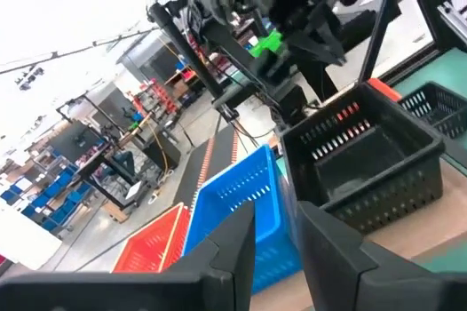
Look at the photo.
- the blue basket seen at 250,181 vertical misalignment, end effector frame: Down: 9.0 cm.
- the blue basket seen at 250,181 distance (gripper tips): 25.0 cm.
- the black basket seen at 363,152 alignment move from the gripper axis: Right: 11.3 cm, down: 4.2 cm.
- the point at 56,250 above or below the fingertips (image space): Below.
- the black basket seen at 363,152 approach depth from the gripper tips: 20.3 cm.
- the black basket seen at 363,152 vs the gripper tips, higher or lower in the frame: Higher.
